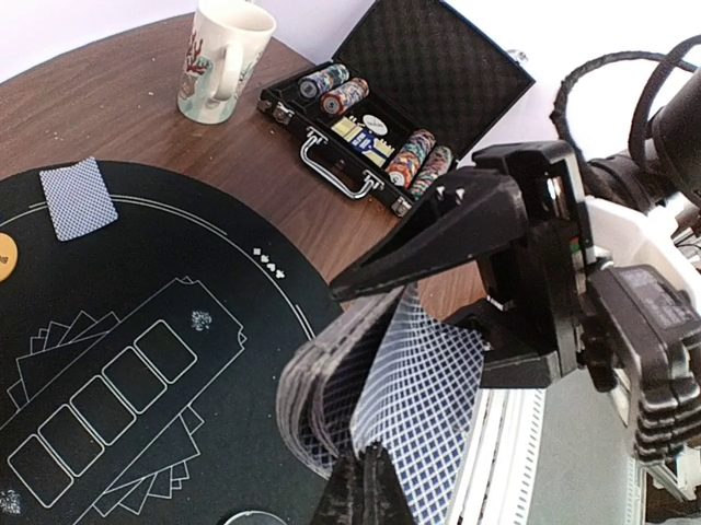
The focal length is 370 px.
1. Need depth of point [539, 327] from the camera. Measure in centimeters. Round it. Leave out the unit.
15
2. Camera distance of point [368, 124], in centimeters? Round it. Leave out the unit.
57
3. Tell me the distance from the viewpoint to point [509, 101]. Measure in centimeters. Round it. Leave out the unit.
55
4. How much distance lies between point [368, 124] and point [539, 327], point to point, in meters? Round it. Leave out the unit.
0.51
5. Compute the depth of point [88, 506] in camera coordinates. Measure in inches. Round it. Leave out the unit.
7
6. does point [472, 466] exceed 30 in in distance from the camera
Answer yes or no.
No.
